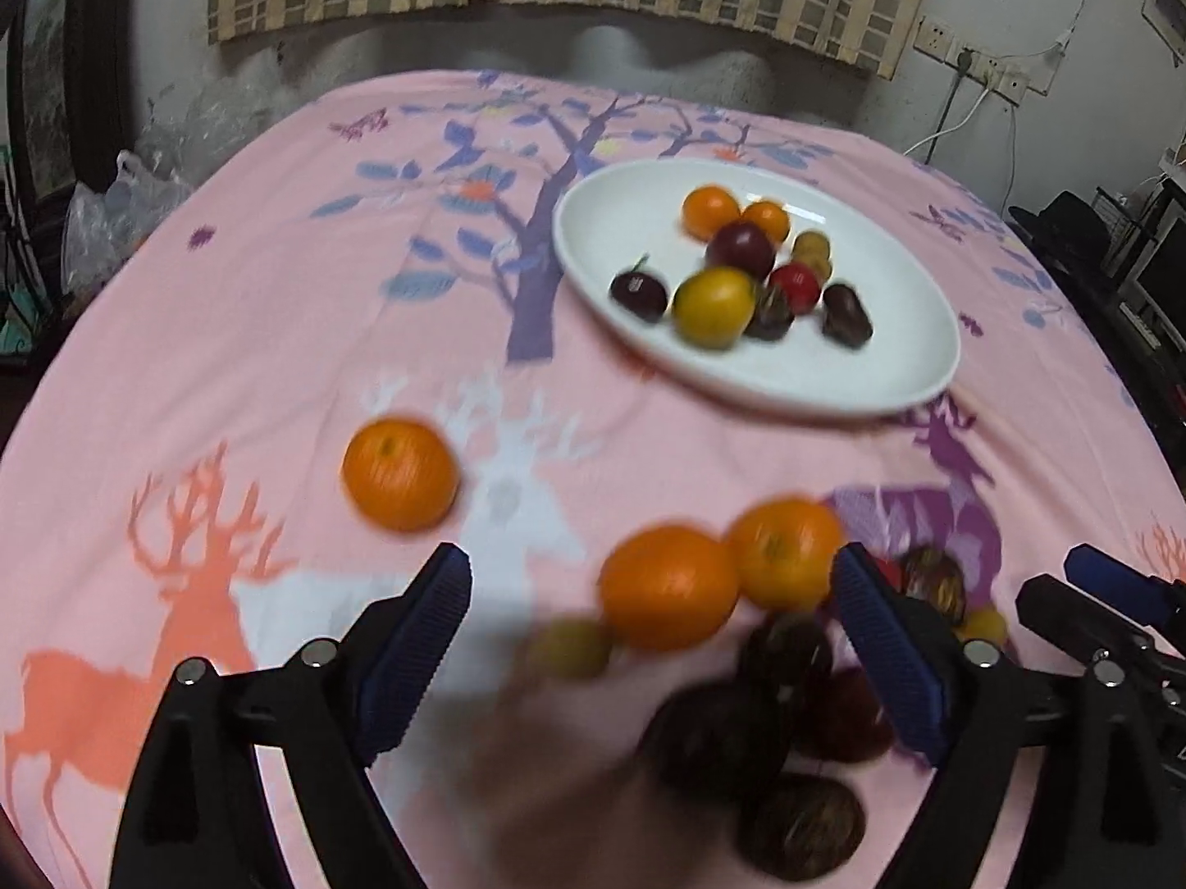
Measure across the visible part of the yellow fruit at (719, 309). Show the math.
True span ≈ 3.7 cm
Opposite edges: (675, 294), (749, 319)
Apparent span = √((749 - 675)² + (319 - 294)²) = 78 px
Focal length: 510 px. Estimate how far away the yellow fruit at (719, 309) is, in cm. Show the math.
Distance from the camera = focal length × true span / apparent span = 510 × 3.7 / 78 = 24.2 cm
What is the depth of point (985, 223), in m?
0.509
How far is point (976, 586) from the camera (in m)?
0.194
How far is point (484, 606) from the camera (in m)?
0.159
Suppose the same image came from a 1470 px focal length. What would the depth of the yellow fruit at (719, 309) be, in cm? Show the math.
Distance from the camera = focal length × true span / apparent span = 1470 × 3.7 / 78 = 69.7 cm
